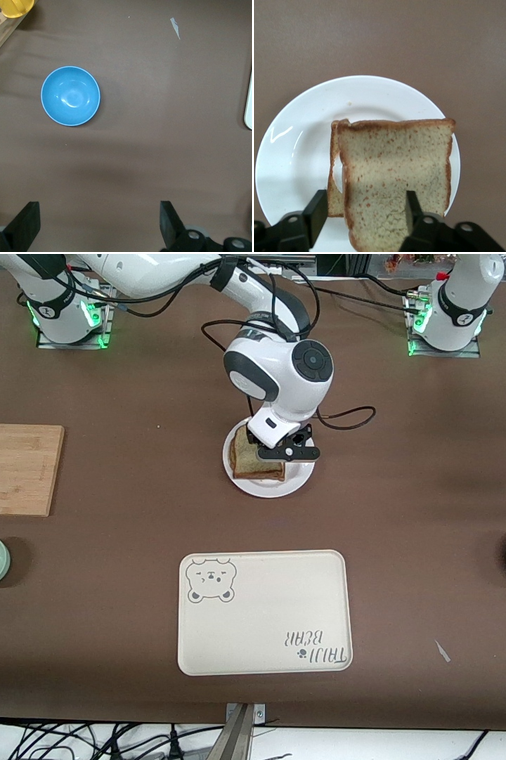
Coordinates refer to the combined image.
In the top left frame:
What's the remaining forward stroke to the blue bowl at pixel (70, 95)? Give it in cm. About 34.2 centimetres.
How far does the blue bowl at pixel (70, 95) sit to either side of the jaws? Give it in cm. Left: 9.6 centimetres.
